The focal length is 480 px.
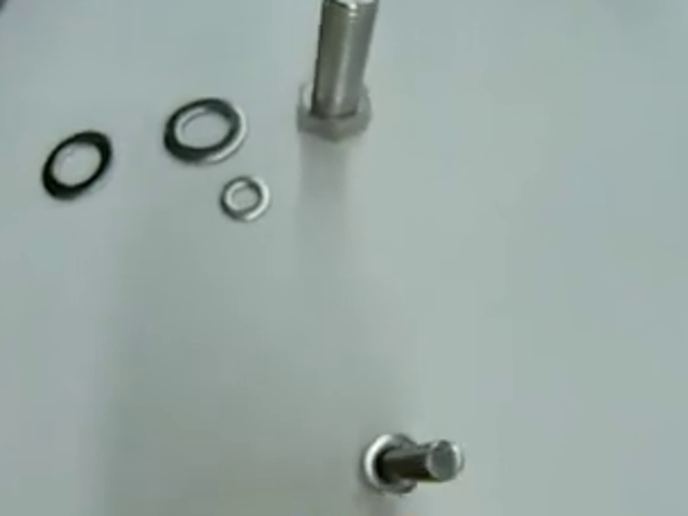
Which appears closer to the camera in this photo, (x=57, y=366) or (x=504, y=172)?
(x=57, y=366)

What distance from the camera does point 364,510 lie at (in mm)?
138

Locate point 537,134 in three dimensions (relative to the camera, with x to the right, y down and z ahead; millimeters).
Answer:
(94, -63, 217)

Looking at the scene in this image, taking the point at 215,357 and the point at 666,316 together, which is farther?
the point at 666,316

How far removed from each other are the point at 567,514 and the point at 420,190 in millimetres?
139

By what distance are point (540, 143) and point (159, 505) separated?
22.2cm

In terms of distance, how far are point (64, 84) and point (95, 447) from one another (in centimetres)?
17.6

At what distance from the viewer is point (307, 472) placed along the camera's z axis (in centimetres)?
14.2

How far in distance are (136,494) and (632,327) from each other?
0.20 metres

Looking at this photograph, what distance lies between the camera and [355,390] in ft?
0.51

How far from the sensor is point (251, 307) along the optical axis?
0.536ft

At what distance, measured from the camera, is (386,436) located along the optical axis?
0.491 ft

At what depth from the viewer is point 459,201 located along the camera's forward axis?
0.632ft

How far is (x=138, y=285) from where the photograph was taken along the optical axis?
0.16 m

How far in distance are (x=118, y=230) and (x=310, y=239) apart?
0.07 metres

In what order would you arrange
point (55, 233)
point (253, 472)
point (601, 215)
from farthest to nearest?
point (601, 215) > point (55, 233) > point (253, 472)

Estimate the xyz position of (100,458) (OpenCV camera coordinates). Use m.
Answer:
(-0.082, 0.065, 0.135)

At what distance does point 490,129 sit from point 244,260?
0.421 feet

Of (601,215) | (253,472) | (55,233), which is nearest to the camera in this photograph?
(253,472)

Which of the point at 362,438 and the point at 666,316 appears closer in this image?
the point at 362,438

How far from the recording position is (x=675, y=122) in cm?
24.6

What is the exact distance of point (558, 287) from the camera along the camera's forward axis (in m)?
0.18

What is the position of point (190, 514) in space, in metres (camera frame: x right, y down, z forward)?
(-0.050, 0.081, 0.131)
